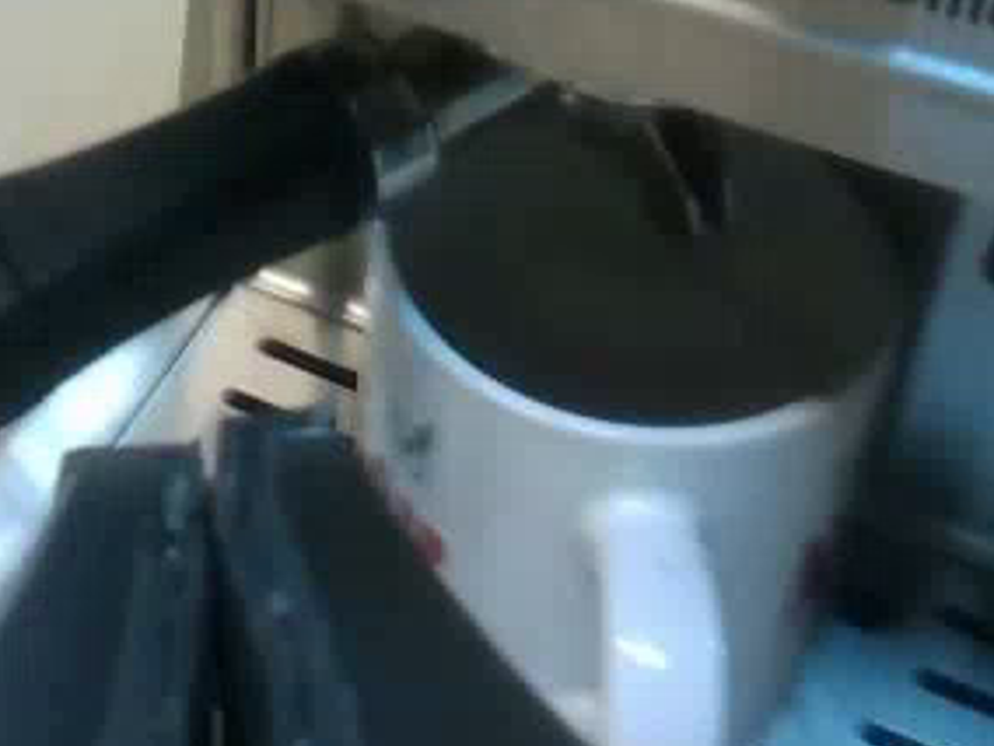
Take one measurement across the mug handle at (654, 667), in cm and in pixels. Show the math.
Actual size ≈ 1.6 cm
Edge pixels: (603, 670), (726, 664)
Apparent size = sqrt((726 - 603)^2 + (670 - 664)^2) = 123 px
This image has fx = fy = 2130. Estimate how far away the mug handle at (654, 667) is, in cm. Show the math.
Distance from the camera = focal length * actual size / apparent size = 2130 * 1.6 / 123 = 27.7 cm
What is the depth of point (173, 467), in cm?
11.1
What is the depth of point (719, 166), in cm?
32.8
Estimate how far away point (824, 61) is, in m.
0.23
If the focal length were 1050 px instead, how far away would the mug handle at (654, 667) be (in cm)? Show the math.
Distance from the camera = focal length * actual size / apparent size = 1050 * 1.6 / 123 = 13.7 cm
